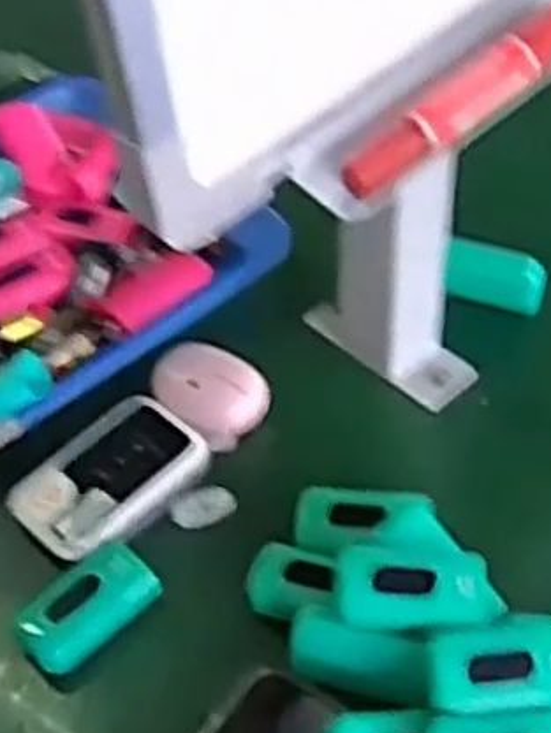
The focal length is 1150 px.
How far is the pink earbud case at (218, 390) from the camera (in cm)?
64.3
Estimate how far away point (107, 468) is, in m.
0.598
